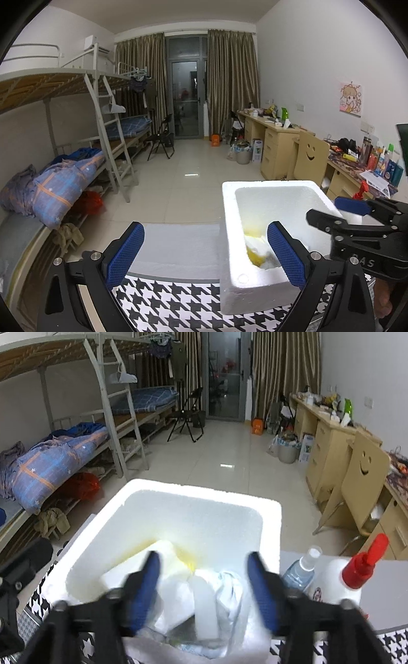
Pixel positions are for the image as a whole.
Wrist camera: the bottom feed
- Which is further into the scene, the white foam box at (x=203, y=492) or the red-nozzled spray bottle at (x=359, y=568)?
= white foam box
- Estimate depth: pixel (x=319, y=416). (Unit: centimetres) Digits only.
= 143.3
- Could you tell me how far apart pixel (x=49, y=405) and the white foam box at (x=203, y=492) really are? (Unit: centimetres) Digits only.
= 252.2
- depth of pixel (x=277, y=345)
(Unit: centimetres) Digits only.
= 232.8
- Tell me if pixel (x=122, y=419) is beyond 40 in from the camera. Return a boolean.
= True
